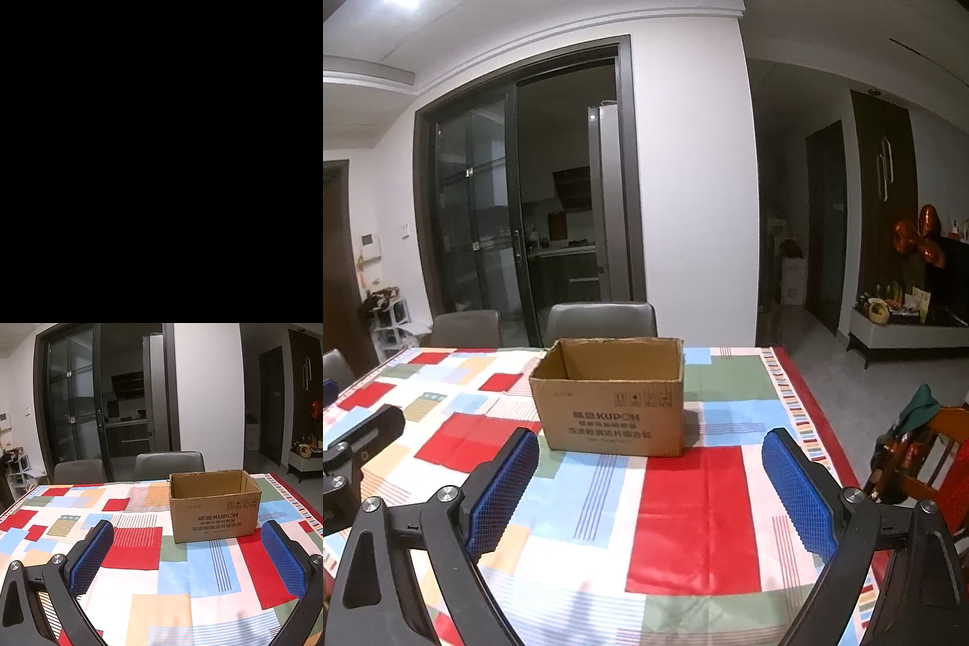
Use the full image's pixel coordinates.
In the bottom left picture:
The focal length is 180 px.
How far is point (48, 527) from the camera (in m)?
0.51
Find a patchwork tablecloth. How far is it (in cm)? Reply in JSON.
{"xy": [143, 566], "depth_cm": 39.1}
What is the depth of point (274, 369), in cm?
251.1
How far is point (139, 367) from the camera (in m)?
3.09
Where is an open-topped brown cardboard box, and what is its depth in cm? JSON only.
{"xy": [213, 517], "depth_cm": 43.6}
